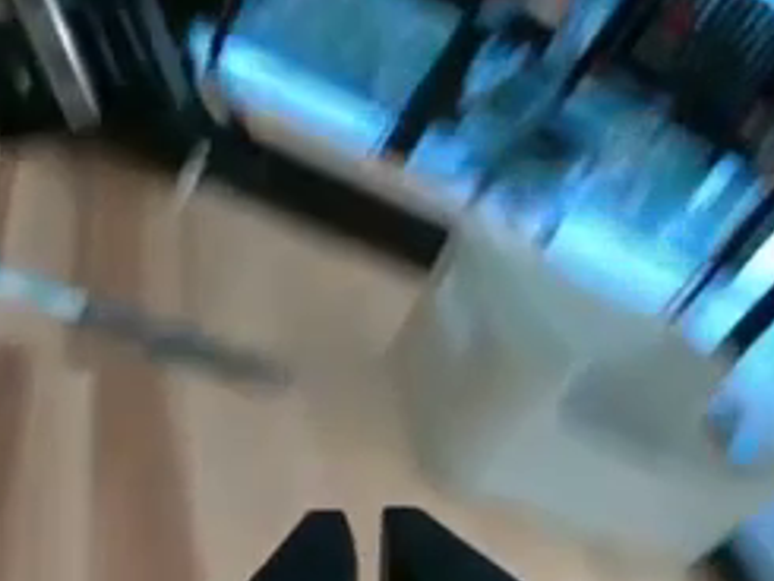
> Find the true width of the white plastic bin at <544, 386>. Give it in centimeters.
19.8 centimeters
